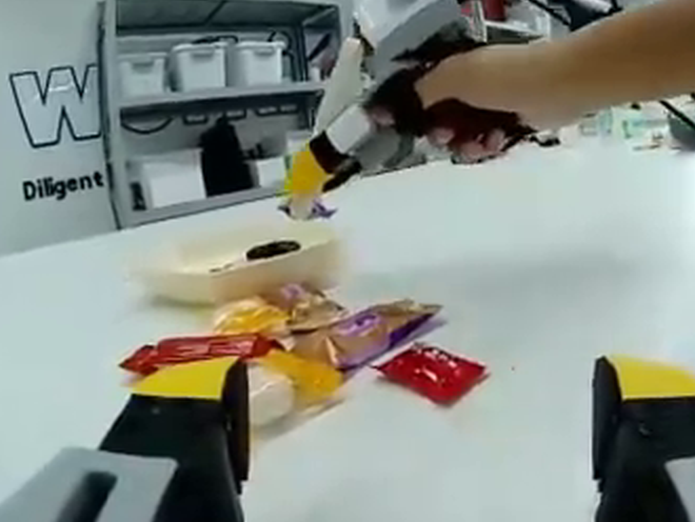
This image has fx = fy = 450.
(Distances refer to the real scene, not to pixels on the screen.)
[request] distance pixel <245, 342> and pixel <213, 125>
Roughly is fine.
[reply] 2.68 meters
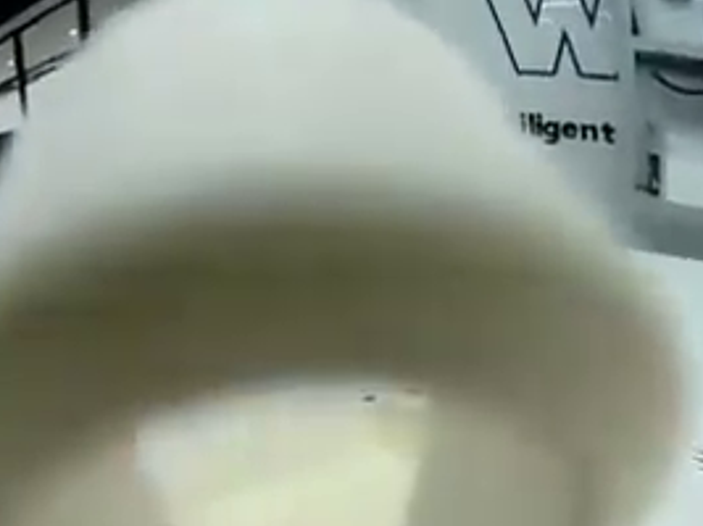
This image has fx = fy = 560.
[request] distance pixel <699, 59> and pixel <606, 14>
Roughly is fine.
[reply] 0.66 meters
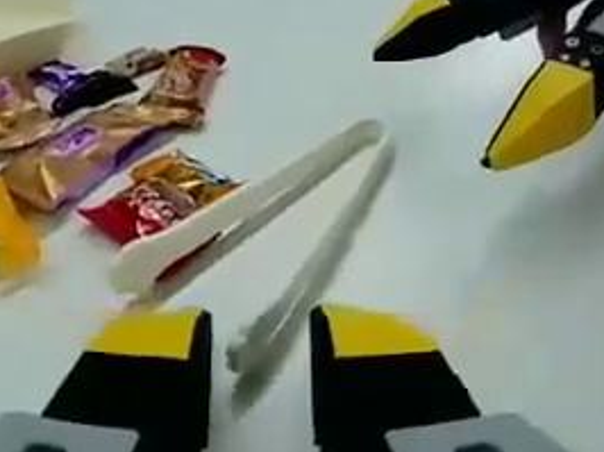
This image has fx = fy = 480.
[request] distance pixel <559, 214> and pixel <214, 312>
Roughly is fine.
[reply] 0.15 meters
